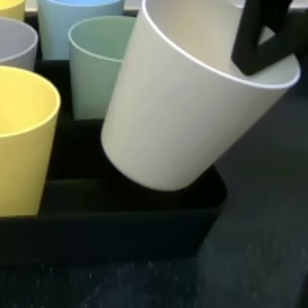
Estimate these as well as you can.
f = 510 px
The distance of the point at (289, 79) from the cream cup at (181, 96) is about 4.8 cm.
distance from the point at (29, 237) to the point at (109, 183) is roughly 9.4 cm
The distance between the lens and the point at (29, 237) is 25.9 cm.
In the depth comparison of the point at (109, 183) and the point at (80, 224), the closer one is the point at (80, 224).
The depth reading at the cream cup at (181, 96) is 23.4 cm.
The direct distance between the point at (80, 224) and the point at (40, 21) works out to 21.2 cm.
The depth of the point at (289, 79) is 24.4 cm.
